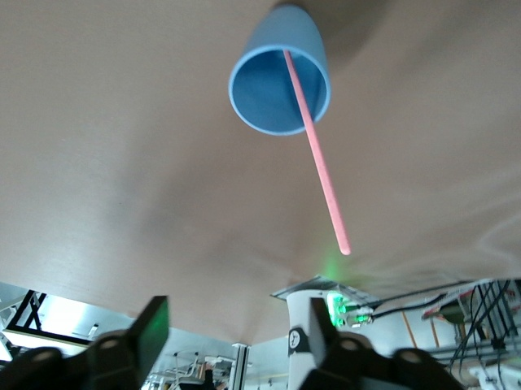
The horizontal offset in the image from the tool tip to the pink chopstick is 60 millimetres right.
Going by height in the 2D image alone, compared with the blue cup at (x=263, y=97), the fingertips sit lower.
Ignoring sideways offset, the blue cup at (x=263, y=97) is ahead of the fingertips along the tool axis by 140 millimetres.
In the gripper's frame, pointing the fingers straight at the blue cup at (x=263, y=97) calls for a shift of 13 millimetres right and 134 millimetres up.
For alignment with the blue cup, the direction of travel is right.
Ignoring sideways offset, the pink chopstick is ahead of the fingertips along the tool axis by 41 millimetres.
